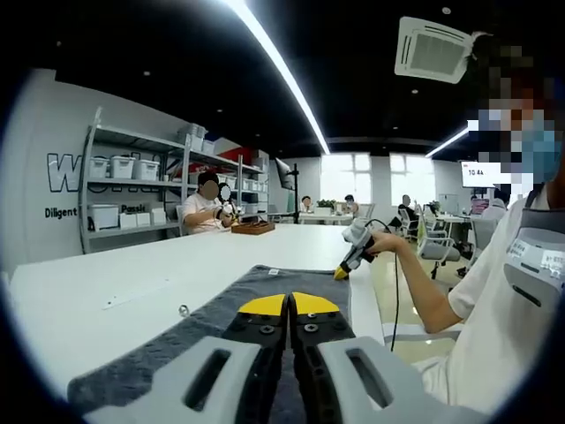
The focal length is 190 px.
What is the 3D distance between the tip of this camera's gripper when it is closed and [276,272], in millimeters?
512

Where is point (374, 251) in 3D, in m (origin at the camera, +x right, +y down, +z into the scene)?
(0.259, 0.116, 0.494)

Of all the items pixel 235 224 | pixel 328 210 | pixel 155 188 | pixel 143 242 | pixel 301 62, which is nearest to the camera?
pixel 235 224

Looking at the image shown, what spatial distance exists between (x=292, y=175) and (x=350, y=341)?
2.396 meters

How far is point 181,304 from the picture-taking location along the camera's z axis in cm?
36.2

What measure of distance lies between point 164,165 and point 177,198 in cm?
63.2

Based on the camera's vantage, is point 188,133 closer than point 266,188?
Yes

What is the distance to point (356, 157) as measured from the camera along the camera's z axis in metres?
5.573

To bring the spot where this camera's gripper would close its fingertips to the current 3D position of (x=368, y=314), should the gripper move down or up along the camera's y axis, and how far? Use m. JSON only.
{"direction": "down", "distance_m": 0.180}

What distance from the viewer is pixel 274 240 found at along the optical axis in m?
1.195

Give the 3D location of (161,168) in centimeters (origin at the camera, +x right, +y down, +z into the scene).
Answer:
(-212.2, -73.5, 259.3)

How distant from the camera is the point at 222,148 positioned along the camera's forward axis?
4363 millimetres

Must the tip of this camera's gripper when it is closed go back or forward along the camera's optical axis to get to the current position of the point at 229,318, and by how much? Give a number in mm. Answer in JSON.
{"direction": "forward", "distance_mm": 209}

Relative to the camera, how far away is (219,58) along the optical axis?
162.0cm

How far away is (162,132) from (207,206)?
206.6cm

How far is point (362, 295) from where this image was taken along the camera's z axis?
1.434 ft

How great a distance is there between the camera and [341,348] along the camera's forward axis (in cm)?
5.2

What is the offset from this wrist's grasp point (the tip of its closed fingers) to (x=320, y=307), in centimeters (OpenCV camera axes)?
(2.0, 0.0, -3.7)

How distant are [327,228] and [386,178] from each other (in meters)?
4.520

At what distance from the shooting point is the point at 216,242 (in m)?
1.077

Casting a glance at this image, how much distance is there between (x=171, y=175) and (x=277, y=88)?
7.510 ft

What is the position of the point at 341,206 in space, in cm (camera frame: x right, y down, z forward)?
(123.6, -12.0, 406.4)

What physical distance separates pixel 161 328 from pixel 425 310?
0.602 meters

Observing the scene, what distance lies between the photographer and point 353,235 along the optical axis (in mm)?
527

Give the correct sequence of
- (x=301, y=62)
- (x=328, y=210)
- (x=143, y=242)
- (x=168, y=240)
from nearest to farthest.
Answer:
(x=168, y=240) < (x=301, y=62) < (x=143, y=242) < (x=328, y=210)

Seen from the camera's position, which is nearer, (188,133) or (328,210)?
(188,133)

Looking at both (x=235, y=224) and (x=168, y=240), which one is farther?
(x=235, y=224)
